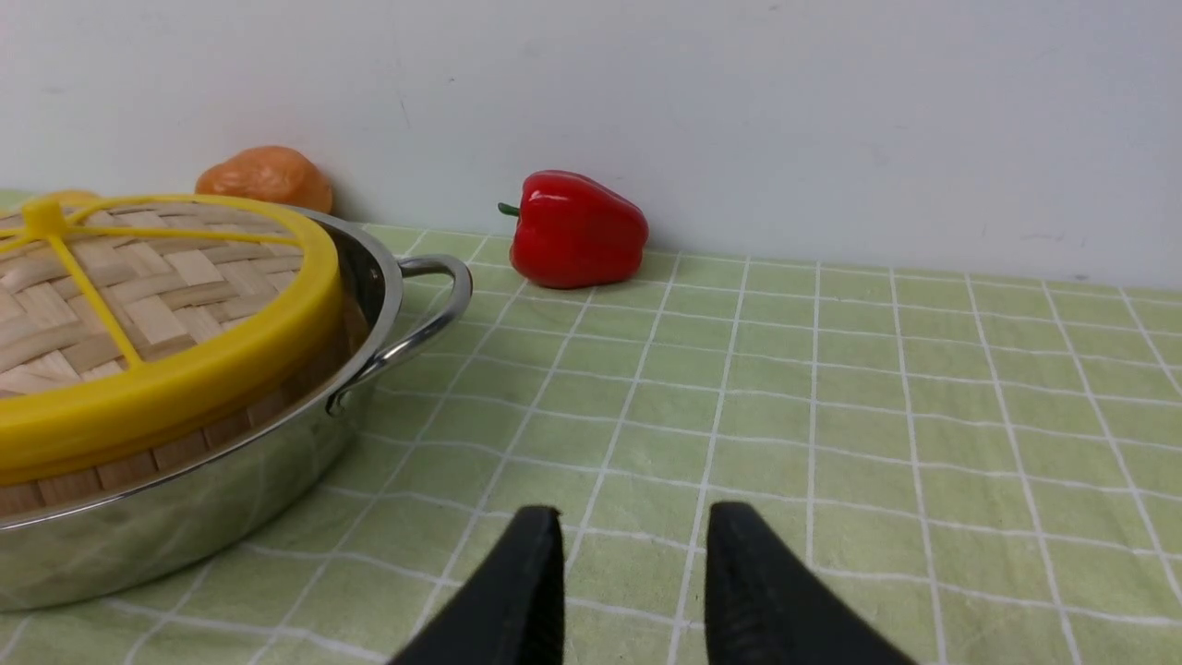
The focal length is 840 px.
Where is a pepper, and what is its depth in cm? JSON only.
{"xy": [580, 236], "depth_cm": 53.2}
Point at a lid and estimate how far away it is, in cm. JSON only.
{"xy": [170, 292], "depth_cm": 34.8}
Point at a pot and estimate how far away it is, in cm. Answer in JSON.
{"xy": [88, 548], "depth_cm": 30.0}
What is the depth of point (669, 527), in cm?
36.9
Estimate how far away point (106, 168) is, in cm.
67.9
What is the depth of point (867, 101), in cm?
52.6
